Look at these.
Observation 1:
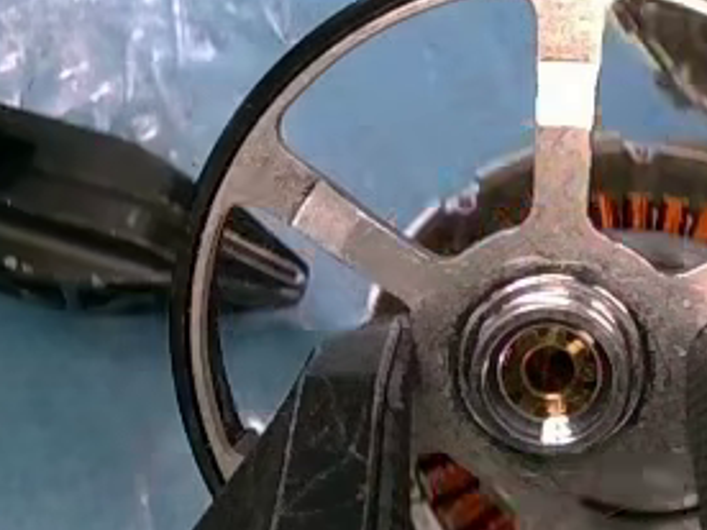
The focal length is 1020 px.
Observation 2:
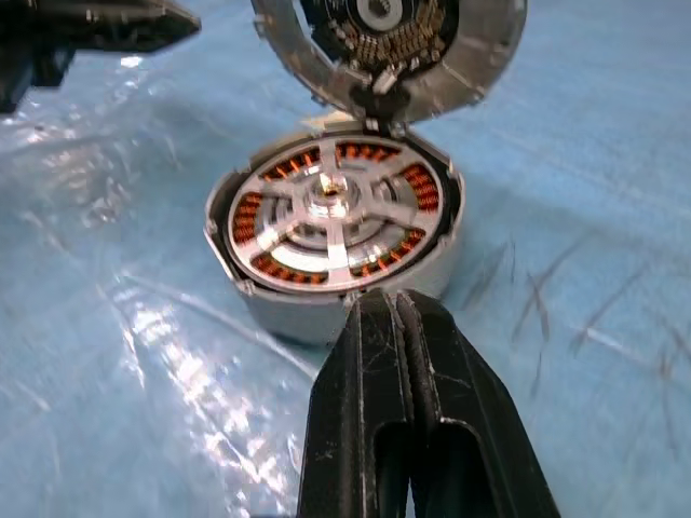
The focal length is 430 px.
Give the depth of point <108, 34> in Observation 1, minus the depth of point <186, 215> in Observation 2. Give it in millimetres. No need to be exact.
50mm.

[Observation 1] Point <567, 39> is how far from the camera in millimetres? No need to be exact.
Approx. 97mm.

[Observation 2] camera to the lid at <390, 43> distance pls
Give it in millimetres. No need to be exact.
Approx. 156mm.

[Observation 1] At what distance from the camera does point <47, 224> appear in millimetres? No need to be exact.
Approx. 183mm.

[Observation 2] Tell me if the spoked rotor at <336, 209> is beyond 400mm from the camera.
No.

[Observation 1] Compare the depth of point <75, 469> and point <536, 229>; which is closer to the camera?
Point <536, 229>.

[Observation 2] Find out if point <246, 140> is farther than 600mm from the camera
No.

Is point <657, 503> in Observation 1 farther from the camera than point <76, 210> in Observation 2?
No.

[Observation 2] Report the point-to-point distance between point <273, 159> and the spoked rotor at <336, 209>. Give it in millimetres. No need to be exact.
Approx. 42mm.

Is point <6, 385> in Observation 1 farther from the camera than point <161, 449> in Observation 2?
Yes.

